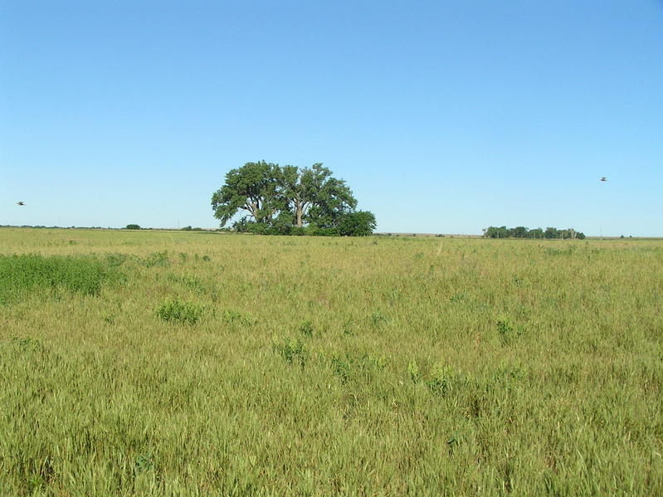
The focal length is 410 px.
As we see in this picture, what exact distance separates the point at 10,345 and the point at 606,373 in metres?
7.60

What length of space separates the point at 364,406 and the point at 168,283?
9257 mm

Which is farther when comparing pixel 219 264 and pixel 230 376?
pixel 219 264

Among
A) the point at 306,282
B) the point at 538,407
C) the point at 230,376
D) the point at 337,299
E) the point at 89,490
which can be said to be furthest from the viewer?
the point at 306,282

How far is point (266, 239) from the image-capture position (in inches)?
1616

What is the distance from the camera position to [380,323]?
7.16 m

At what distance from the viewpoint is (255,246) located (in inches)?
1013

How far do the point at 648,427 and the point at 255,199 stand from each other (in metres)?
74.5

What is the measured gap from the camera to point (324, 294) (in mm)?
10274

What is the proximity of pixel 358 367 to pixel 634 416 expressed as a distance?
266 centimetres

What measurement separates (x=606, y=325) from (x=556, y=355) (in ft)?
6.61

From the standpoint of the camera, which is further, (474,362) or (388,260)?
(388,260)

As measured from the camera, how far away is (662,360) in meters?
5.11

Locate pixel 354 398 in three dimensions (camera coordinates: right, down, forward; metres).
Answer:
(0.23, 1.51, 4.09)

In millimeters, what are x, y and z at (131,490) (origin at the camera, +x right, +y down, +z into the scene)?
(-1297, 1571, 2638)

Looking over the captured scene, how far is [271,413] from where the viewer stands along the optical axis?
3.70 meters

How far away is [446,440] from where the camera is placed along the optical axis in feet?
10.6

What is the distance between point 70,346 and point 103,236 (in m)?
46.7

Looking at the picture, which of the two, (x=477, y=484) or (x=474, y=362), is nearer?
(x=477, y=484)

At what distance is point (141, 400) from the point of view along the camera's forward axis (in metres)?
3.85

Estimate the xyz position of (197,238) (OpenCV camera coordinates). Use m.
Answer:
(-14.13, -1.05, 42.73)

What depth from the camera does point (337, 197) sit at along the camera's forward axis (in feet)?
248

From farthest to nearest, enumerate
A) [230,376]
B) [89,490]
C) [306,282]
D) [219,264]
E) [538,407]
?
[219,264] > [306,282] > [230,376] > [538,407] > [89,490]
